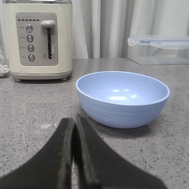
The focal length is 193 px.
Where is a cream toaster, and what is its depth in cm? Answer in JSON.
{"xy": [38, 39], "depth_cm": 40.7}
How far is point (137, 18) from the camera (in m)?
0.67
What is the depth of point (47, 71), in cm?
43.4
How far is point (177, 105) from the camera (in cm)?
35.1
